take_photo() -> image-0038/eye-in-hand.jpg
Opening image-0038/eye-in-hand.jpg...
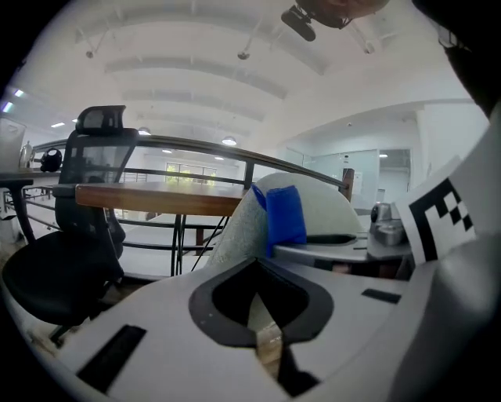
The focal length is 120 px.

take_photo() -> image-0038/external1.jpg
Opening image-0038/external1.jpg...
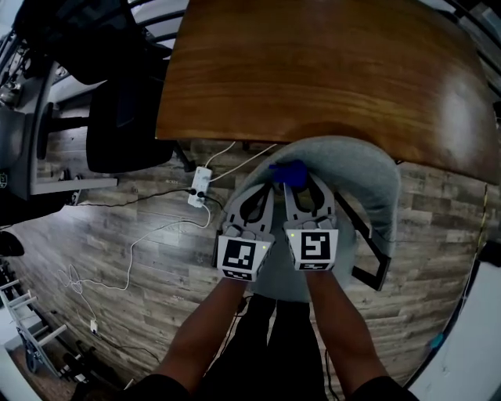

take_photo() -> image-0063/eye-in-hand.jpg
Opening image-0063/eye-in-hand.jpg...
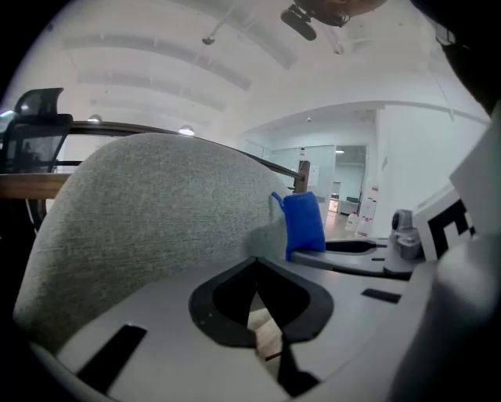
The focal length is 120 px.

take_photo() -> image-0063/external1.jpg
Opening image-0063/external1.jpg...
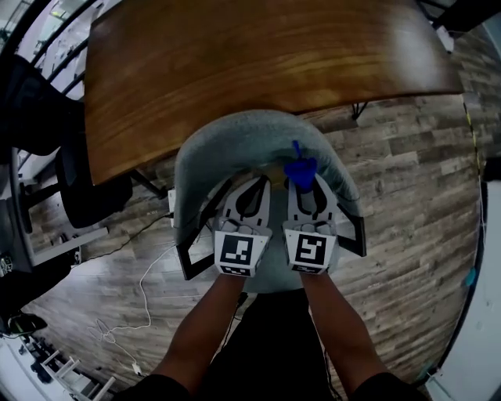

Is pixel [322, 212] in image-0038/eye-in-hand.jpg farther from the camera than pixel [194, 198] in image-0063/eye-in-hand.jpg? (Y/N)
Y
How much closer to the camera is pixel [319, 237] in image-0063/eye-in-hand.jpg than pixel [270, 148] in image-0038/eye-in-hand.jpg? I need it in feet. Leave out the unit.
11.5
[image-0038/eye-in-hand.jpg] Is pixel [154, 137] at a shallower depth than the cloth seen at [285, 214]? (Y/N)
N
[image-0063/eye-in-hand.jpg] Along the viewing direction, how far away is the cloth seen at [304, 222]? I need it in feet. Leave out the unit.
0.4
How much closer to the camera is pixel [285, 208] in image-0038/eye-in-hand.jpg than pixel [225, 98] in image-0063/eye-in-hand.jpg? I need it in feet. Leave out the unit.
9.7
